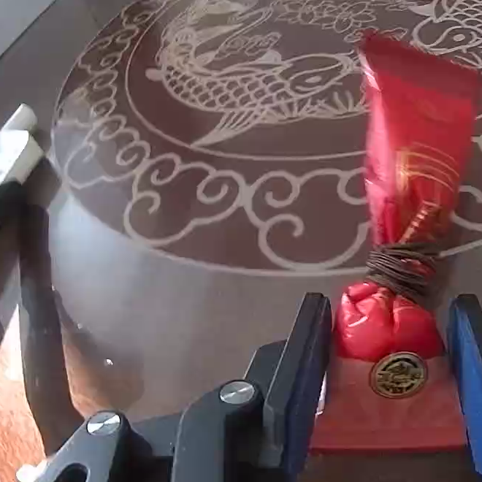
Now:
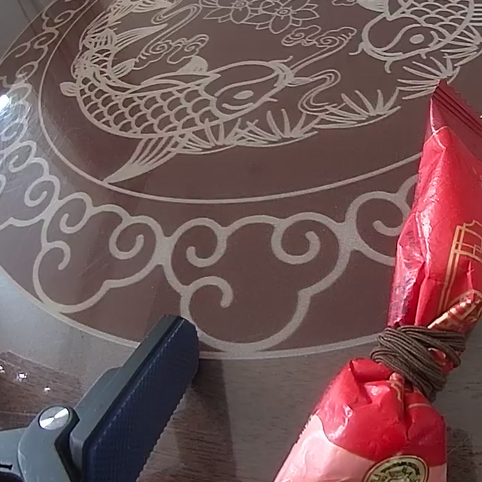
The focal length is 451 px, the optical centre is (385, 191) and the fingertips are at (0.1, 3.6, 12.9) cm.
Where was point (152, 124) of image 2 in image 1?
[235, 101]
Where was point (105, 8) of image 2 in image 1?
[182, 10]
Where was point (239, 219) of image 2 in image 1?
[310, 171]
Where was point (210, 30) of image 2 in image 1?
[282, 29]
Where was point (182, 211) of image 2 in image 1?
[261, 166]
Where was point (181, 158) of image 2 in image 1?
[260, 127]
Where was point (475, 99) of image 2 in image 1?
out of view
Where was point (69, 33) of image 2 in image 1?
[150, 30]
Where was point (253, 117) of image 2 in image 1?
[321, 97]
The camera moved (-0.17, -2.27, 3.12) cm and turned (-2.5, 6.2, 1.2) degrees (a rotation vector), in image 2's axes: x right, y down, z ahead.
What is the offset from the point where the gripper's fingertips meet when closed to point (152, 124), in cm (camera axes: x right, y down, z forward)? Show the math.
Same point in image 1: (235, 101)
Lens distortion: noticeable, but triangulation still works here
With the camera's turn undone = (235, 101) rotated by (2.5, -6.2, -1.2) degrees = (175, 80)
Parallax in y = 80 − 124 = -44 px
Pixels from centre = 80 − 191 = -111 px
Depth = (focal length × move down − pixels from centre × move ahead) ÷ parallax = (451 × (-2.27) − (-111) × 3.12) ÷ (-44) = (-1023.77 − (-346.32)) ÷ (-44) = -677.45 ÷ (-44) = 15.4 cm
Right of the camera ≈ -8.9 cm
Down from the camera ≈ -2.5 cm
From the fingertips = (right, down, depth) − fingertips = (-8.9, -2.5, 15.4) − (0.1, 3.6, 12.9) = (-9.0, -6.1, 2.5) cm
Between the fingers? no
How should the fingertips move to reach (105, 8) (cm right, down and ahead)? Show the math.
Same point in image 1: (182, 10)
Lens distortion: too large to triangulate
Depth by eye ≈ 21.9 cm
Right of the camera ≈ -17.1 cm
Down from the camera ≈ -11.2 cm
From the fingertips = (right, down, depth) − fingertips = (-17.1, -11.2, 21.9) − (0.1, 3.6, 12.9) = (-17.2, -14.8, 9.0) cm
Between the fingers? no
